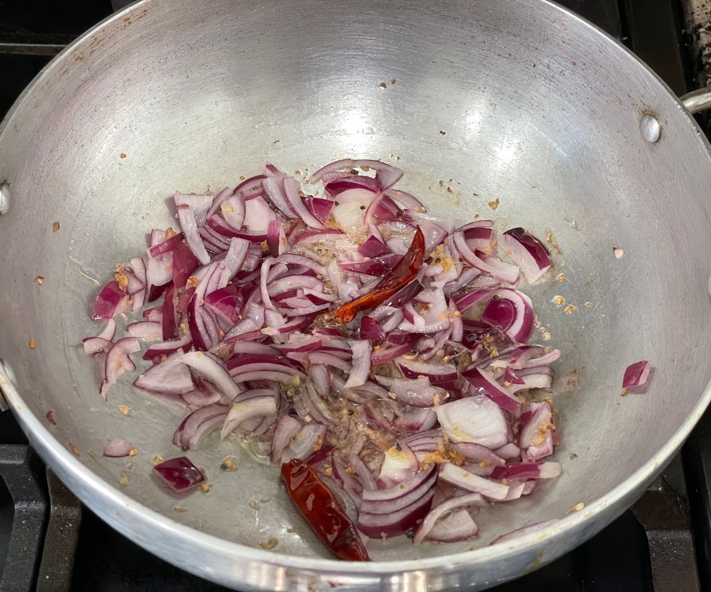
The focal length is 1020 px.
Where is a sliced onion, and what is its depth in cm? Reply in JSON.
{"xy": [474, 421], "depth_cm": 39.7}
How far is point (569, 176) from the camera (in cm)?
45.5
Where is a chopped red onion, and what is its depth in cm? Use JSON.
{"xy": [356, 367], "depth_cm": 41.1}
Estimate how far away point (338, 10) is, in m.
0.45
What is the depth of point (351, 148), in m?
0.48
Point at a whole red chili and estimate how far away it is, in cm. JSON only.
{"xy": [323, 511], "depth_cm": 37.0}
